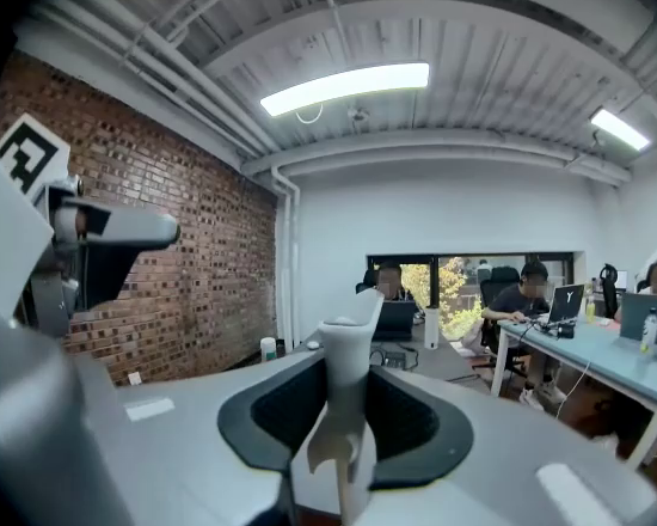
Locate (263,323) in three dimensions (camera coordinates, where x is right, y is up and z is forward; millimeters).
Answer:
(-861, -782, 2243)

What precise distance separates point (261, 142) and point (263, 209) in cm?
87.4

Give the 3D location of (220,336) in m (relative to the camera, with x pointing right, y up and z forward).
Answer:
(-1.083, -0.715, 1.592)

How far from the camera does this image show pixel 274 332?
2.422 metres

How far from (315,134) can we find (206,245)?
1812 millimetres

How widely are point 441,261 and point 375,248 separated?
86.9 centimetres

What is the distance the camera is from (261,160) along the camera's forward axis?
1836 mm

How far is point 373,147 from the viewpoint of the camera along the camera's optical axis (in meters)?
1.517

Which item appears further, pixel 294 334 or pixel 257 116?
pixel 294 334

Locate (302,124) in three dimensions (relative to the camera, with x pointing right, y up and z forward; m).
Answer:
(-0.340, 1.626, 1.830)

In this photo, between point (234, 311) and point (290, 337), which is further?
point (290, 337)

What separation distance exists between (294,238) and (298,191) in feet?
1.981

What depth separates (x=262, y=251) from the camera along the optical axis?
231.0 cm

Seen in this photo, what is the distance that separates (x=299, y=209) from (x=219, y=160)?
118.8 cm

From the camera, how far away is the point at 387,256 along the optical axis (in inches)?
84.13

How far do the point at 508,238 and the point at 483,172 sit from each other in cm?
92.1

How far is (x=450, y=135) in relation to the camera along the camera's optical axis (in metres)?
1.232

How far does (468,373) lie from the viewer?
0.444m

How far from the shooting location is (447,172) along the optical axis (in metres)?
1.848

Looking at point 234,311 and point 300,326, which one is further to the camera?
point 300,326

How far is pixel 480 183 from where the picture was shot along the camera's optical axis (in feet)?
5.566
